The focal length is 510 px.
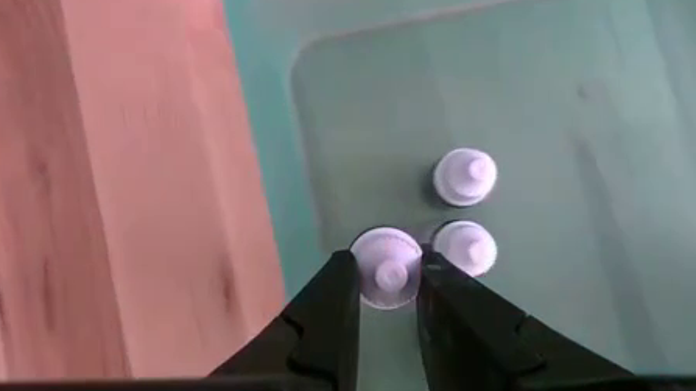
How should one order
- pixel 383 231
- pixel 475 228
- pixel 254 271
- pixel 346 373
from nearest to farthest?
pixel 346 373 → pixel 383 231 → pixel 475 228 → pixel 254 271

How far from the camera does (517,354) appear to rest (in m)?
0.063

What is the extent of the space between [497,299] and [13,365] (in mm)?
183

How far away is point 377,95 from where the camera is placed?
0.192 m

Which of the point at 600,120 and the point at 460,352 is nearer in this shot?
the point at 460,352

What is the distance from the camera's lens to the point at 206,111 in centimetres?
19.0

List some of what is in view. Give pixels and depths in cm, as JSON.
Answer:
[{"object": "teal bin", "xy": [584, 75], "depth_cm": 19.4}, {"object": "small bottle", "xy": [385, 265], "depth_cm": 10.6}]

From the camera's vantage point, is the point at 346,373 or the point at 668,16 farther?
the point at 668,16

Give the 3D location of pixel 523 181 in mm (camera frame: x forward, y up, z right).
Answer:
(191, 5, 66)

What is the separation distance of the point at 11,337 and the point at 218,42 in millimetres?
133

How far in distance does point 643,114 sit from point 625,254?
0.054 m

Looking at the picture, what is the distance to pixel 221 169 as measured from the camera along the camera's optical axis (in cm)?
18.9

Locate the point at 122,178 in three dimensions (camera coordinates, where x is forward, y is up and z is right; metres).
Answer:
(0.187, 0.007, -0.085)

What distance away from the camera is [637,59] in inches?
7.69

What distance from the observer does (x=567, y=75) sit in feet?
0.637

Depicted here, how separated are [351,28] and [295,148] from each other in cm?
5.2

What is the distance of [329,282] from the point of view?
0.283ft

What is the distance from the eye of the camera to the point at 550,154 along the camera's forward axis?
7.56 inches
